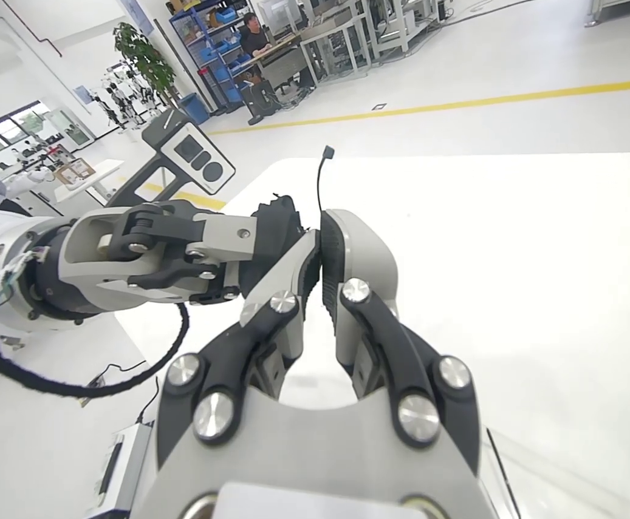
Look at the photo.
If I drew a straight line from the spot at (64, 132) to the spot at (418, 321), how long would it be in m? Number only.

7.31

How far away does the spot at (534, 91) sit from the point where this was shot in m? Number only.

1.67

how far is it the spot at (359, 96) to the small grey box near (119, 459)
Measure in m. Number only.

3.37

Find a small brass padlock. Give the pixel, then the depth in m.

Can't see any small brass padlock

